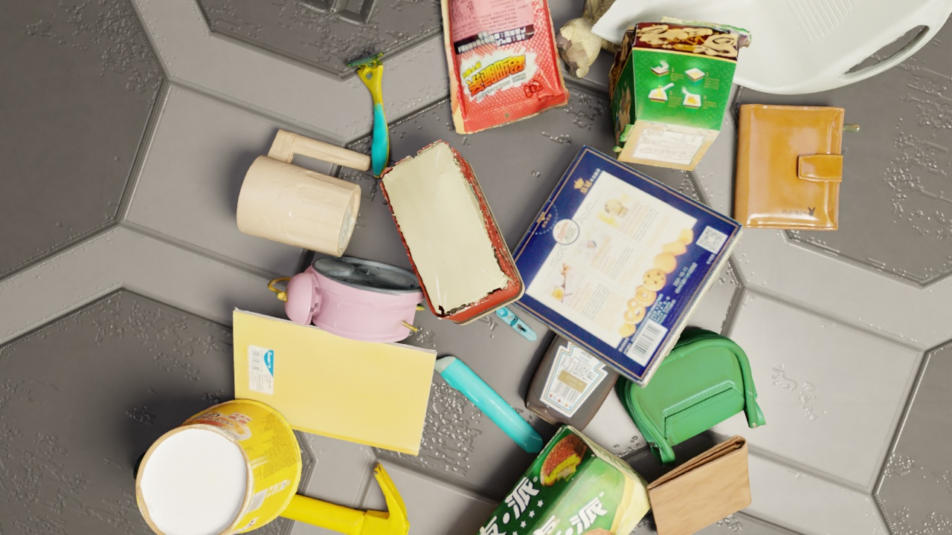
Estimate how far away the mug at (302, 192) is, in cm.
71.3
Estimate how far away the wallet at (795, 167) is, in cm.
72.3
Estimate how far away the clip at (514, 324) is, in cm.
73.5
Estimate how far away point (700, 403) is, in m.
0.675
